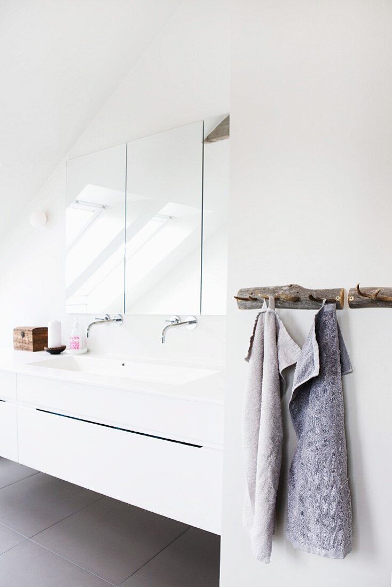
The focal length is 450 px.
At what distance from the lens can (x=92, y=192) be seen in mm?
2537

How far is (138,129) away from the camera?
7.77 ft

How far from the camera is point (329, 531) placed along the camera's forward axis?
110 cm

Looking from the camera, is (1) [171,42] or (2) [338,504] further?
(1) [171,42]

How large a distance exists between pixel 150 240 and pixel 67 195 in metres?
0.72

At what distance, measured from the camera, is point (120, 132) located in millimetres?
2436

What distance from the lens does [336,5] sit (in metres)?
1.19

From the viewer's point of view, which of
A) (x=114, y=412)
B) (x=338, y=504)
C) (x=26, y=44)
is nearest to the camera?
(x=338, y=504)

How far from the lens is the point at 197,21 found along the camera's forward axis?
6.93ft

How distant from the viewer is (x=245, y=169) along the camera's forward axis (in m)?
1.36

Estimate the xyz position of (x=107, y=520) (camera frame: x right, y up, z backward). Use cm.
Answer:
(-43, -111, -219)

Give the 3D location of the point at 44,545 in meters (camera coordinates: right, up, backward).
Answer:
(-0.66, -1.11, -1.97)

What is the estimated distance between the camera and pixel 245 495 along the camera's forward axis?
1276 millimetres

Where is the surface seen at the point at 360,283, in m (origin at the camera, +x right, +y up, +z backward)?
(0.43, 0.03, -1.17)

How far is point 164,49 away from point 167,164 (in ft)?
1.87

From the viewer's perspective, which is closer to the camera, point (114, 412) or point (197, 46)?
point (114, 412)

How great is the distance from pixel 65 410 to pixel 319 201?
1330mm

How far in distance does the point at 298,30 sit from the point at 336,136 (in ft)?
1.11

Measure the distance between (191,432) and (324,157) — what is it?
0.97 metres

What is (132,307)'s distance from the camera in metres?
2.36

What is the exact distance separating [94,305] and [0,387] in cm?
65

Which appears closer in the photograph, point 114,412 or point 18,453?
point 114,412

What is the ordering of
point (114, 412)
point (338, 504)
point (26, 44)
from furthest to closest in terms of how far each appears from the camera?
point (26, 44), point (114, 412), point (338, 504)
